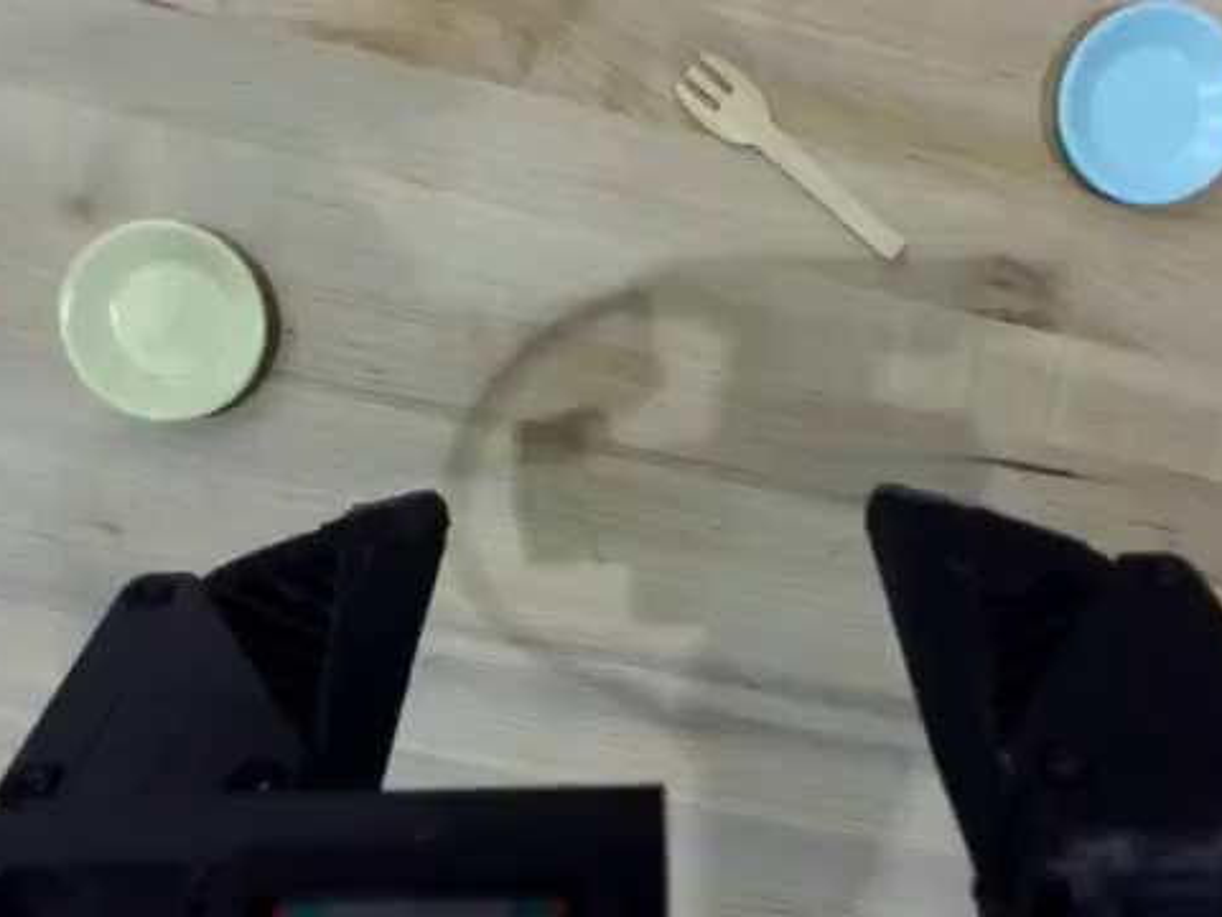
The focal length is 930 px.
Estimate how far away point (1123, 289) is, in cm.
39.8
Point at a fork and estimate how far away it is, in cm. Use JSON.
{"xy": [785, 154], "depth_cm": 37.8}
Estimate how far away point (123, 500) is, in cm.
38.7
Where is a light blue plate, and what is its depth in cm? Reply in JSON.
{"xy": [1151, 100], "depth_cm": 38.5}
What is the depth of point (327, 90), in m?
0.37
